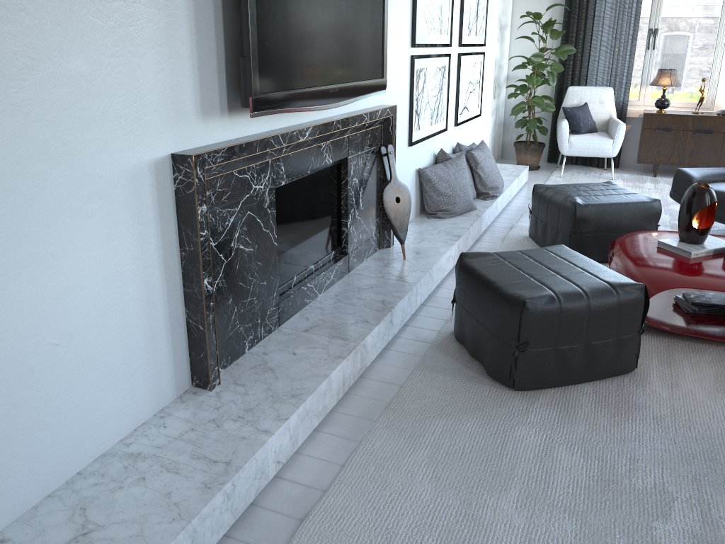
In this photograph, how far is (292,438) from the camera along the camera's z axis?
192 centimetres

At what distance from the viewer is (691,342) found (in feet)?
8.88

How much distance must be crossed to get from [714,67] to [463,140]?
290 cm

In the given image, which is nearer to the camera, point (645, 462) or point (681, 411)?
point (645, 462)

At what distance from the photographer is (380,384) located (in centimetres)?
237

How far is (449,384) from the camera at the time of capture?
2365 millimetres

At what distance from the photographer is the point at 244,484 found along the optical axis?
5.52ft

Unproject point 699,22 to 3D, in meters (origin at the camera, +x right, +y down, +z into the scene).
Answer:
(3.21, -2.14, 5.98)

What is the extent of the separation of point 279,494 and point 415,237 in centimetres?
207

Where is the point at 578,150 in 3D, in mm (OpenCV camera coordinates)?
(2045, -910, 5932)

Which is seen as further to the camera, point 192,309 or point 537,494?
point 192,309

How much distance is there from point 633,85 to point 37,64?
243 inches

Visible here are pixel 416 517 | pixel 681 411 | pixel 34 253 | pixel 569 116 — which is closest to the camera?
pixel 34 253

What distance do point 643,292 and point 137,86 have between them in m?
1.88

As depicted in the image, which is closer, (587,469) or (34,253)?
(34,253)

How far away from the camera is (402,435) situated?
2.06m

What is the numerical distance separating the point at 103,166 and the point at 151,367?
622 mm

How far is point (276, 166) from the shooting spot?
2.31 meters

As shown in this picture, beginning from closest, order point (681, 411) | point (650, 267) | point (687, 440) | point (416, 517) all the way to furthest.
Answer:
point (416, 517), point (687, 440), point (681, 411), point (650, 267)

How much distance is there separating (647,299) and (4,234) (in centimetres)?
213

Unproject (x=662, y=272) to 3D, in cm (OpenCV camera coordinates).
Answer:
(130, 11, 272)

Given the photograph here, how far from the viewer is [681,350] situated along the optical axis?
263 cm

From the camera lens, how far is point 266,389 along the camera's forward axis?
6.69 ft
